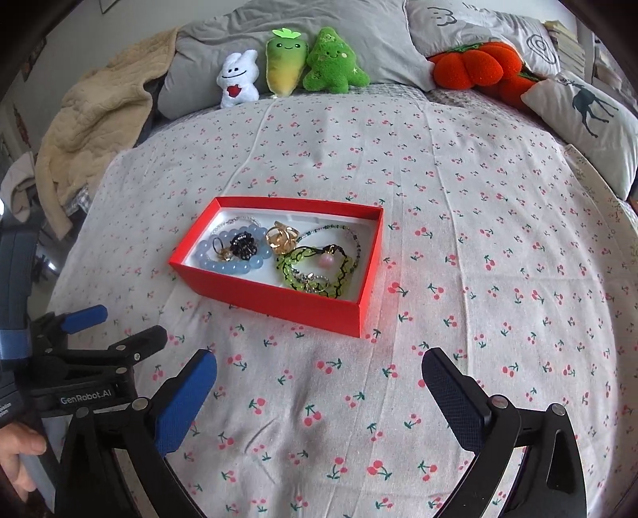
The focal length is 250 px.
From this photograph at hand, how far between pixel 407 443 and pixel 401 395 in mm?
39

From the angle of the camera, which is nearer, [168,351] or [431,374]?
[431,374]

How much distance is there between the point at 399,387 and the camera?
0.537 feet

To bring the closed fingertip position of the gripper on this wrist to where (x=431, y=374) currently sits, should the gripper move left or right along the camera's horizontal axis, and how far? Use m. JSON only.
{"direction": "right", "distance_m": 0.047}

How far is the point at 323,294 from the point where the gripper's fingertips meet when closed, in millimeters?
55

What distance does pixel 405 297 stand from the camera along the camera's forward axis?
8.01 inches

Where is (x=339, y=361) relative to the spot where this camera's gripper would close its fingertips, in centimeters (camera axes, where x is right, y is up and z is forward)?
(1.4, -2.6, 5.3)

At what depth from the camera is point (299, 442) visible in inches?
6.02

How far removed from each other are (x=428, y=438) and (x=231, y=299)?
0.663ft

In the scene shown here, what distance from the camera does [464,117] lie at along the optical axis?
0.331 metres

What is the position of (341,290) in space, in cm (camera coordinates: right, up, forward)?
(1.5, -0.7, 17.5)

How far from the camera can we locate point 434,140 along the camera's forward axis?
312 mm

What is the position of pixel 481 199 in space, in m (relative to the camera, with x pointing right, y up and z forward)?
(0.210, 0.107, 0.259)

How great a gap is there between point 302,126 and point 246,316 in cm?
32.6

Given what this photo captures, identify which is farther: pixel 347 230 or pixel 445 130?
pixel 445 130

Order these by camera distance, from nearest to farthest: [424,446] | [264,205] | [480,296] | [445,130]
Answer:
[424,446] < [480,296] < [264,205] < [445,130]

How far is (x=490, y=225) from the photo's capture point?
232 mm

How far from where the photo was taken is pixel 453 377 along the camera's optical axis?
0.077m

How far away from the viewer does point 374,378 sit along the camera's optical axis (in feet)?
0.558

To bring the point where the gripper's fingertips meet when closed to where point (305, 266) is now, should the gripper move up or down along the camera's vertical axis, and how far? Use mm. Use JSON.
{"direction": "up", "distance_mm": 48}

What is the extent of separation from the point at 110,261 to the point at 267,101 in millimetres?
438

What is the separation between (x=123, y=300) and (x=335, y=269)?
0.888ft

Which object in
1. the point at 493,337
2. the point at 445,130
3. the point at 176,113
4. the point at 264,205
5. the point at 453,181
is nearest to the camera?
the point at 493,337

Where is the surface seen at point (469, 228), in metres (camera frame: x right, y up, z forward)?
(0.164, 0.057, 0.232)

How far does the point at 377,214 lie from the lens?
7.70 inches

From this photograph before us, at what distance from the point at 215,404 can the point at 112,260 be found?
30.0 cm

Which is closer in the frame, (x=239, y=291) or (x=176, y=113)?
(x=239, y=291)
